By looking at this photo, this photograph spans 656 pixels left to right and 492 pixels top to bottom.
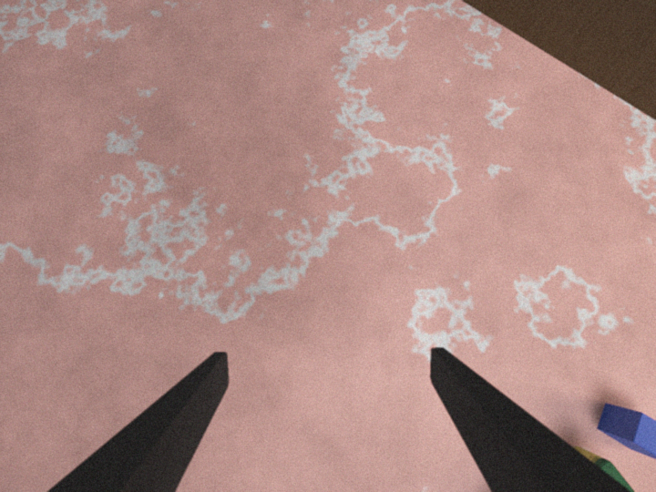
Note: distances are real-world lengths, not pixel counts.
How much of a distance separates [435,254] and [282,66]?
0.240 meters

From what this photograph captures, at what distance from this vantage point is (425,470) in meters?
0.208

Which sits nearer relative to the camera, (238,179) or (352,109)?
(238,179)

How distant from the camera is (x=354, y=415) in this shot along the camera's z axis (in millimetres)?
217

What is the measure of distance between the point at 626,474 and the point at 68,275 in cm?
44.4

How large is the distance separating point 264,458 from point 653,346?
307mm

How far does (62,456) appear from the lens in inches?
8.24

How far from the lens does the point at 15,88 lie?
0.294 metres

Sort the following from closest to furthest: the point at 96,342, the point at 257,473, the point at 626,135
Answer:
the point at 257,473
the point at 96,342
the point at 626,135

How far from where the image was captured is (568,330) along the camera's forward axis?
0.769 ft

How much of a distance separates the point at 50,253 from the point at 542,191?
1.405 ft

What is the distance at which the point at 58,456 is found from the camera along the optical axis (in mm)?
209

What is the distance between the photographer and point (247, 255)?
249 mm

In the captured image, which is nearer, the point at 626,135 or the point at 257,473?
the point at 257,473

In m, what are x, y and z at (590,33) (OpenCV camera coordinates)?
(1.231, -0.997, 1.394)

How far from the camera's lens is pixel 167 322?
0.769 feet

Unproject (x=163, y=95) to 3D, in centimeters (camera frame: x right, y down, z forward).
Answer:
(-16.2, -14.8, 29.3)
